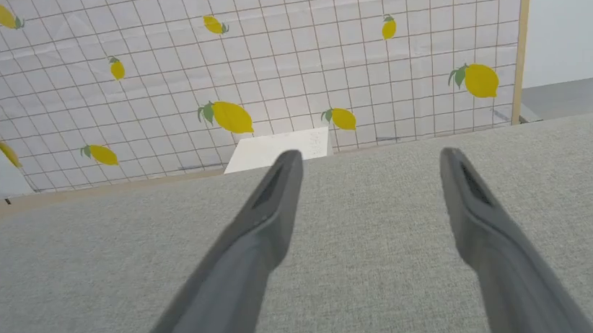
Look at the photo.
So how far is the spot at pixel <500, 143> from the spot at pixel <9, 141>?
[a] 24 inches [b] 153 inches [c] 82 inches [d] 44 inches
d

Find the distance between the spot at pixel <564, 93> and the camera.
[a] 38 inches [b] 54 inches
a

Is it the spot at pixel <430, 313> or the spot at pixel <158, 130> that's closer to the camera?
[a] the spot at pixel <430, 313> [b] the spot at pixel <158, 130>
a

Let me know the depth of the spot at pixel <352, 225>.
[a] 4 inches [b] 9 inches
b

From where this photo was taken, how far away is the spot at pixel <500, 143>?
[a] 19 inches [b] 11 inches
b

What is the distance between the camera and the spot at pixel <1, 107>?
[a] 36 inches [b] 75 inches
a

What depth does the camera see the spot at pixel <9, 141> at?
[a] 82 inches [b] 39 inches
b

